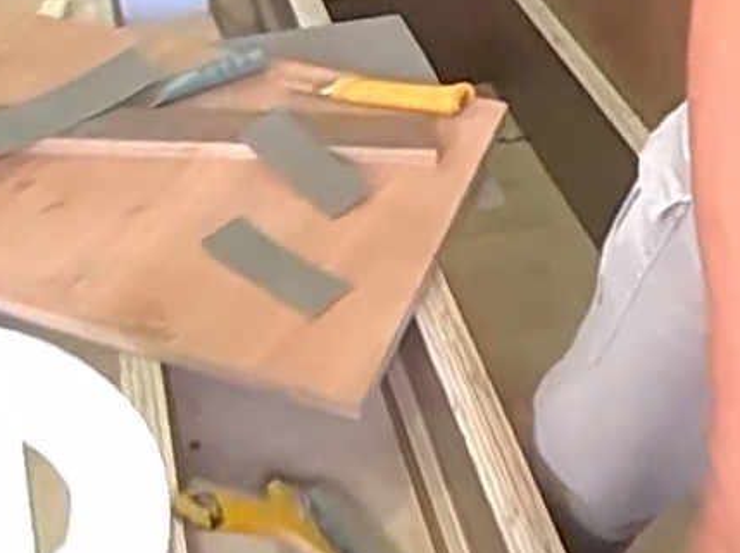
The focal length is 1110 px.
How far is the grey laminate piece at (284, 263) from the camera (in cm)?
93.3
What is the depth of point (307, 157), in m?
1.02
